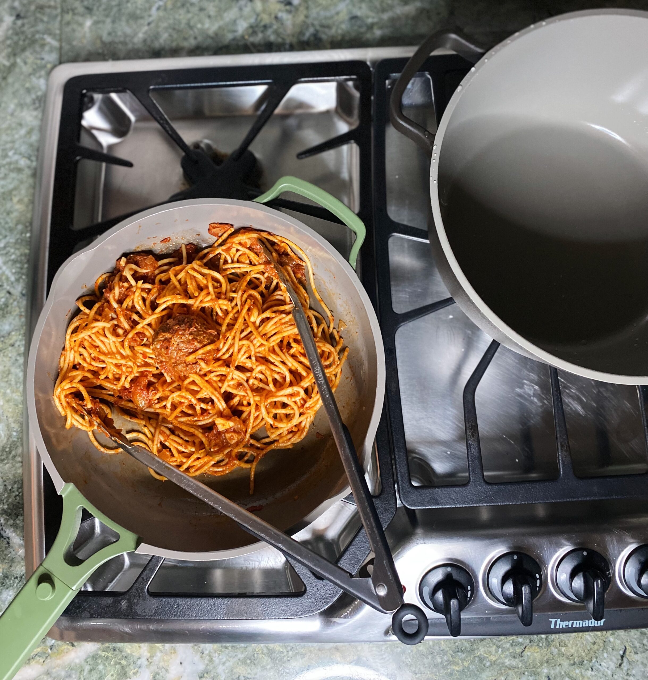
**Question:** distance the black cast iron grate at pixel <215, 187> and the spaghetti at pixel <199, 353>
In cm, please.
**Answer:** ~13.8 centimetres

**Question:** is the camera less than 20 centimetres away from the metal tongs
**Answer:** Nope.

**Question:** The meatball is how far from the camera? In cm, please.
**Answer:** Maybe 55.2 centimetres.

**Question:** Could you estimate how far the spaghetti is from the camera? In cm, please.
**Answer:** 55.7 centimetres from the camera.

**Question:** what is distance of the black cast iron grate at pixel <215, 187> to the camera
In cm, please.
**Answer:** 57.6 centimetres.

